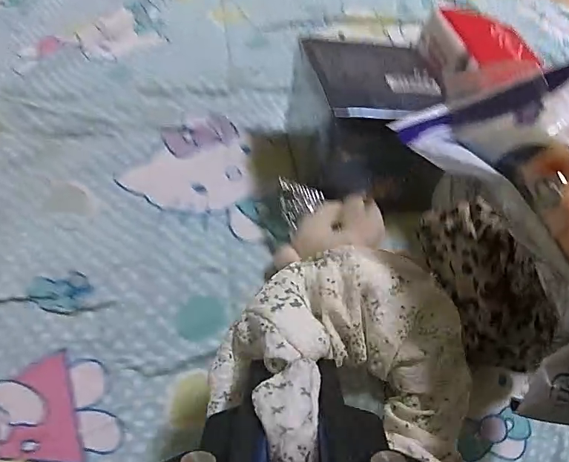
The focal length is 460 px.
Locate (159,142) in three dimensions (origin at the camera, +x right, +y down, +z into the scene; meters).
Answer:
(-0.069, -0.050, 0.245)

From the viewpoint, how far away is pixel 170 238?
0.210 m

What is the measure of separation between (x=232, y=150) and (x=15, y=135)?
12.9 cm

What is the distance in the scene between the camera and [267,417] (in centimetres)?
9.3

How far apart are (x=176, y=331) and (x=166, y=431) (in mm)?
43

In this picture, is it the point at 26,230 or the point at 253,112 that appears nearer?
the point at 26,230

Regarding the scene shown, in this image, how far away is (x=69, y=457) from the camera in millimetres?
144

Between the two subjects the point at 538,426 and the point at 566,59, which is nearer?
the point at 538,426

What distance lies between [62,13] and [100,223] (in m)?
0.215

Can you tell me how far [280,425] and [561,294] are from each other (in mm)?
75

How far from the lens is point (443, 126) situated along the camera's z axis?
130 millimetres

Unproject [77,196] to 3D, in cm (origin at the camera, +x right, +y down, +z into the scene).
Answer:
(-10.4, -1.8, 21.2)

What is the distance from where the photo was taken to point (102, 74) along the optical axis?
0.269m

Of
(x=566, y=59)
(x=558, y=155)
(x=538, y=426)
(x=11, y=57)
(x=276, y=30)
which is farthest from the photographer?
(x=566, y=59)

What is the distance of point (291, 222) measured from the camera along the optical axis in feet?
0.693

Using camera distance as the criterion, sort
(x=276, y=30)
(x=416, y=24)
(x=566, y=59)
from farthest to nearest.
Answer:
(x=566, y=59) > (x=416, y=24) > (x=276, y=30)

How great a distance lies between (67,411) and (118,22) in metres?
0.276

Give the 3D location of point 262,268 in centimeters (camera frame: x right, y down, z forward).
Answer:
(-1.0, 1.7, 21.2)

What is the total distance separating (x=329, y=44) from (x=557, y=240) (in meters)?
0.178

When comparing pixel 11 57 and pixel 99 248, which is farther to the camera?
pixel 11 57

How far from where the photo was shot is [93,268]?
0.628ft

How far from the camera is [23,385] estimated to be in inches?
6.03

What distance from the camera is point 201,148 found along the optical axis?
249 mm
